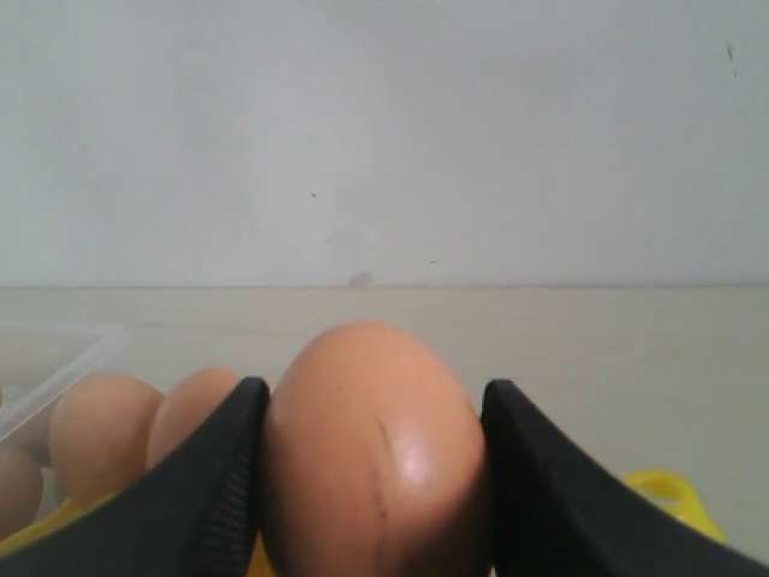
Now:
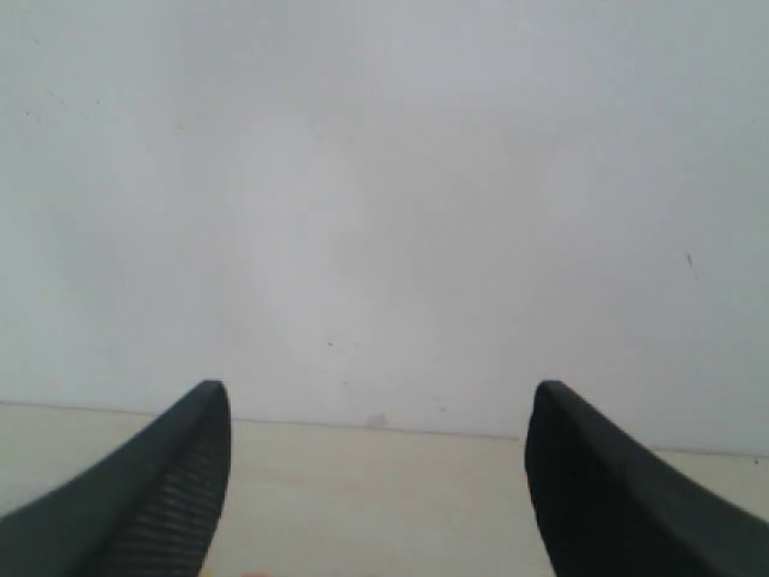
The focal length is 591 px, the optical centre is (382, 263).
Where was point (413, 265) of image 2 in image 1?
[404, 89]
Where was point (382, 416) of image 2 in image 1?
[366, 274]
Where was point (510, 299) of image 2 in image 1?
[510, 123]
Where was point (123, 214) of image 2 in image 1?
[84, 54]
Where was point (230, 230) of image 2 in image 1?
[200, 63]
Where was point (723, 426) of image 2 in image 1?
[738, 256]
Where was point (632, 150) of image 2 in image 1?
out of view
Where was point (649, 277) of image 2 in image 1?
[672, 79]
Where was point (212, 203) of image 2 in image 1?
[180, 31]
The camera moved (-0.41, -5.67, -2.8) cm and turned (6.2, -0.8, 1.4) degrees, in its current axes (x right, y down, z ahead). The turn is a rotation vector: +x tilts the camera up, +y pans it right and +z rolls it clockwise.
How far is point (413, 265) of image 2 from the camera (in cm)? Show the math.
Match in image 1: (404, 89)
Lens distortion: small
With the camera's turn undone = (404, 89) rotated by (-6.2, 0.8, -1.4) degrees = (408, 156)
Parallax in y = 156 − 265 = -109 px
Pixels from centre = 156 − 263 = -107 px
Depth = (focal length × move down − pixels from centre × move ahead) / parallax = (591 × (-5.67) − (-107) × (-2.8)) / (-109) = (-3350.97 − 299.6) / (-109) = -3650.57 / (-109) = 33.5 cm
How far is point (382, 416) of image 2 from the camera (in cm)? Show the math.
Match in image 1: (366, 274)
Lens distortion: small
With the camera's turn undone = (366, 274) rotated by (-6.2, 0.8, -1.4) degrees = (375, 339)
Parallax in y = 339 − 416 = -77 px
Pixels from centre = 339 − 263 = 76 px
Depth = (focal length × move down − pixels from centre × move ahead) / parallax = (591 × (-5.67) − 76 × (-2.8)) / (-77) = (-3350.97 − (-212.8)) / (-77) = -3138.17 / (-77) = 40.8 cm
